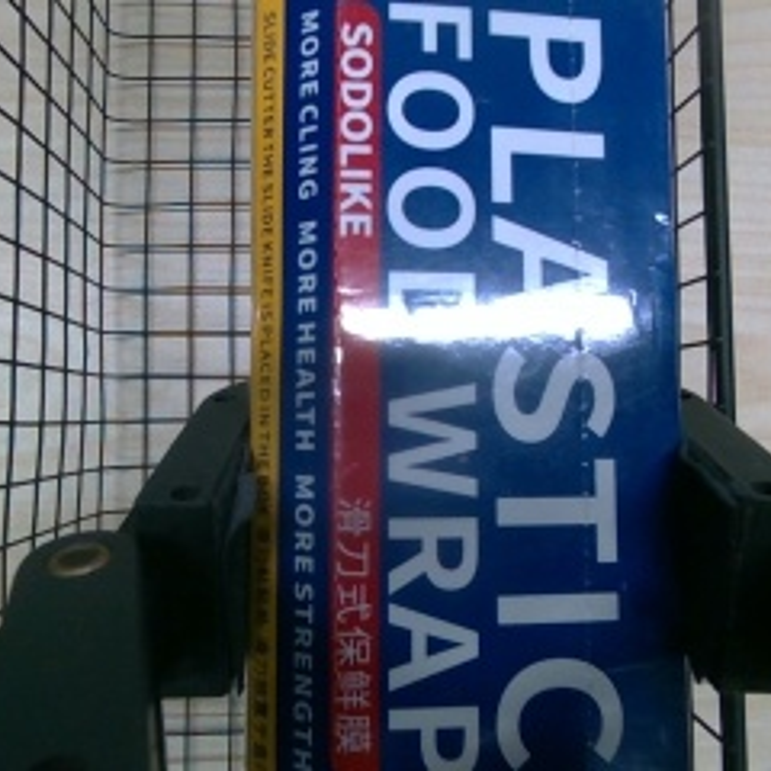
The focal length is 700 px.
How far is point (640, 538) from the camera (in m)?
0.07
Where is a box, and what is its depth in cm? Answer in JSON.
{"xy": [467, 345], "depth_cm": 6.8}
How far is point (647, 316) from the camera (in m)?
0.07
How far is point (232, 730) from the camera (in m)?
0.21
